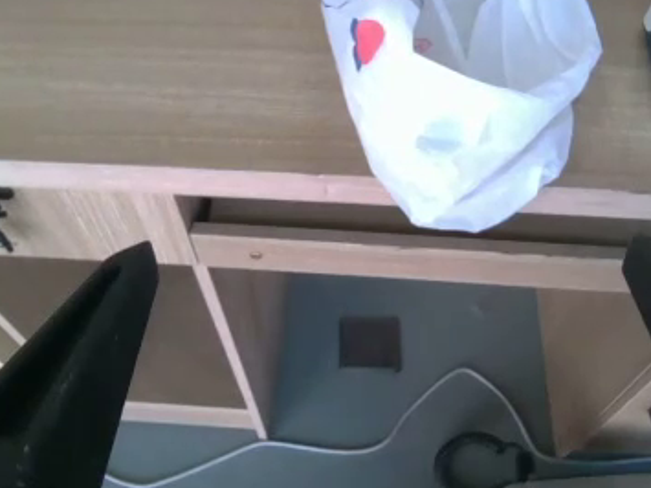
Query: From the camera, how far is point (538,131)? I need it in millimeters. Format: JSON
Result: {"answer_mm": 395}
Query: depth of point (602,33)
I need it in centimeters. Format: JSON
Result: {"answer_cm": 52.5}
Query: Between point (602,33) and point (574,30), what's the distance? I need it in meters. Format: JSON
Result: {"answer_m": 0.072}
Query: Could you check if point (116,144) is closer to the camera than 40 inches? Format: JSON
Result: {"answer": true}
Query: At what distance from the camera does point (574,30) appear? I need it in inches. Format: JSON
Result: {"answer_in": 18.6}
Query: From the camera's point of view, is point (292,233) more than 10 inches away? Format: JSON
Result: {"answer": true}
